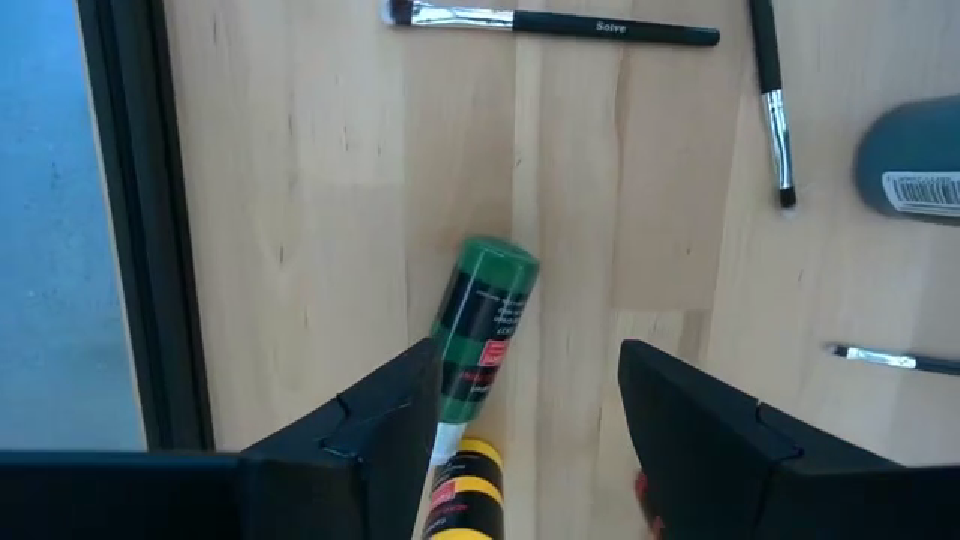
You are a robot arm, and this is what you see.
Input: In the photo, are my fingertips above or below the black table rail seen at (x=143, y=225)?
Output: below
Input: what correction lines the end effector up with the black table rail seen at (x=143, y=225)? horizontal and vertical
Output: left 15.6 cm, then up 0.5 cm
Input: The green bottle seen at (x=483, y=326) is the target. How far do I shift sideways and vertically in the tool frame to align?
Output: left 1.1 cm, then down 3.0 cm
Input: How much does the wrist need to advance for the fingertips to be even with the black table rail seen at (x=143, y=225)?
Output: ~10.3 cm
